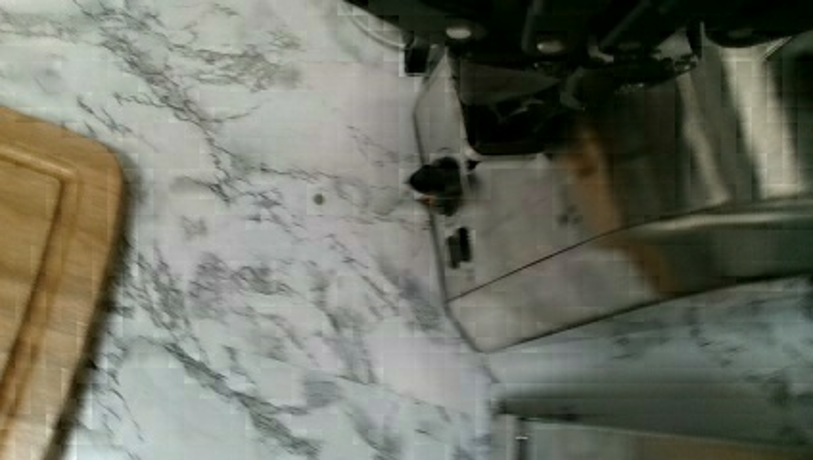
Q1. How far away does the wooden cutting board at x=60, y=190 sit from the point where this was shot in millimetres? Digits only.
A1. 267

